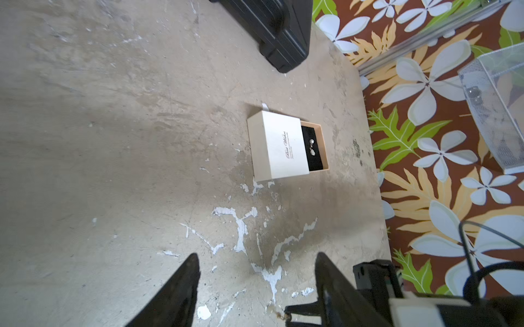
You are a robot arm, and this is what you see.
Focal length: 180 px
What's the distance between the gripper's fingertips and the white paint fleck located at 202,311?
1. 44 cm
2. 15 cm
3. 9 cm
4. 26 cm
2
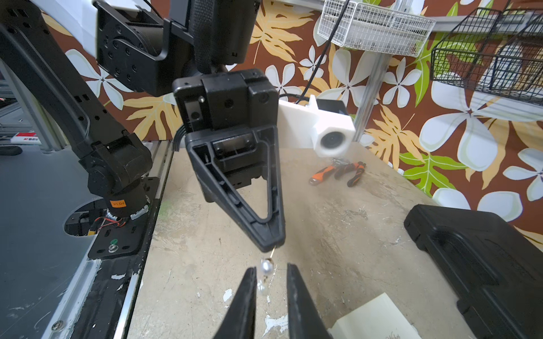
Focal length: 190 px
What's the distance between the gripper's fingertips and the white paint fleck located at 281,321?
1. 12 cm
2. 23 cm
2
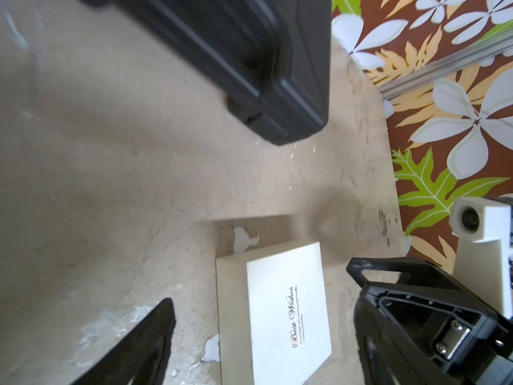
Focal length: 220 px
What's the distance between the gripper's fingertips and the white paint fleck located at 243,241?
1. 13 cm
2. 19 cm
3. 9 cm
3
